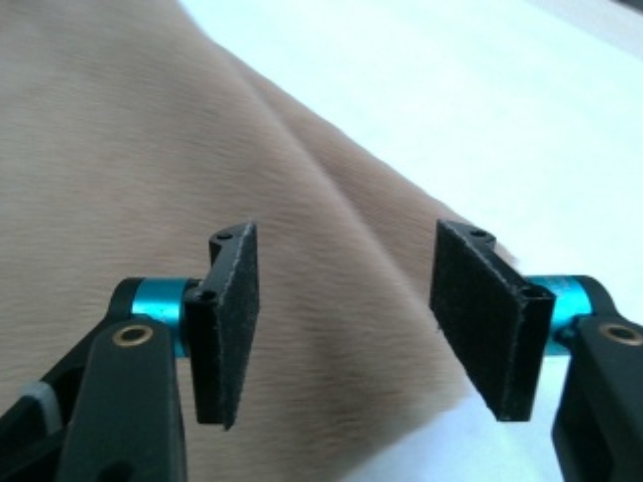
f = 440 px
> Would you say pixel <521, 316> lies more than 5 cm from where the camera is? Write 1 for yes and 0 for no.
1
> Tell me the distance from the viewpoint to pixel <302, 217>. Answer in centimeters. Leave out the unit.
18.6
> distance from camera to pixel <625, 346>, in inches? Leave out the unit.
2.6
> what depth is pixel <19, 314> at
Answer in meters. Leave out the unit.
0.168
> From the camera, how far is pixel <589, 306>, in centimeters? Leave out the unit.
7.9
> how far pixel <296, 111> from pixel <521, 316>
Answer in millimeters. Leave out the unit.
174
